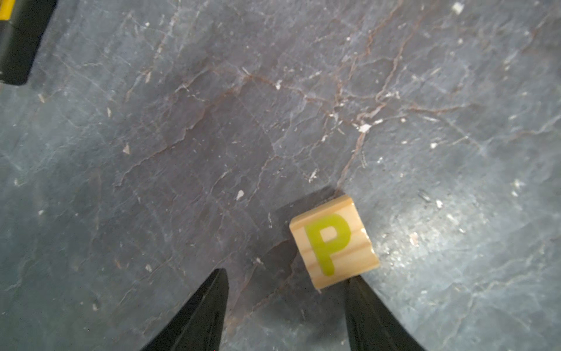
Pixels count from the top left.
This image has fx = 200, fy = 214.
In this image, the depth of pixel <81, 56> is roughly 12.0 cm.
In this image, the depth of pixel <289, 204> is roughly 10.1 cm.
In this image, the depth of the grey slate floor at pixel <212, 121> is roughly 10.7 cm.
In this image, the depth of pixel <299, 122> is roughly 10.0 cm.
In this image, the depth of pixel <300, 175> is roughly 10.0 cm.
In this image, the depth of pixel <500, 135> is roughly 8.6 cm.
